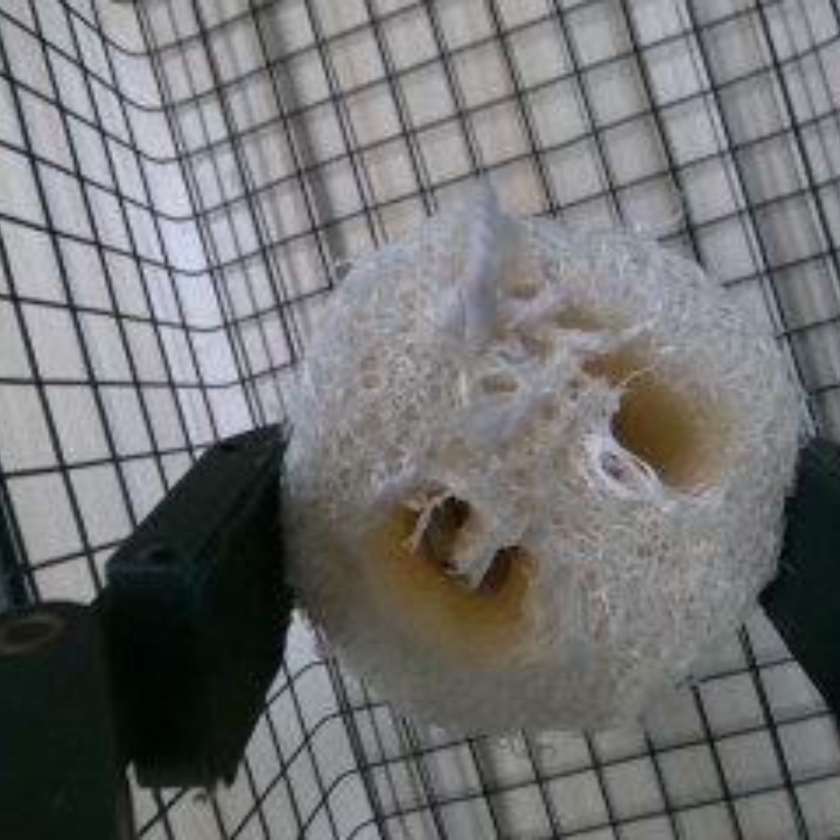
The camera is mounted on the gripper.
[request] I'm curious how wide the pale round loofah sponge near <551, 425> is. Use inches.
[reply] 2.0 in
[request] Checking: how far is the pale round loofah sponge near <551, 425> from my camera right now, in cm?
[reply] 6.9 cm
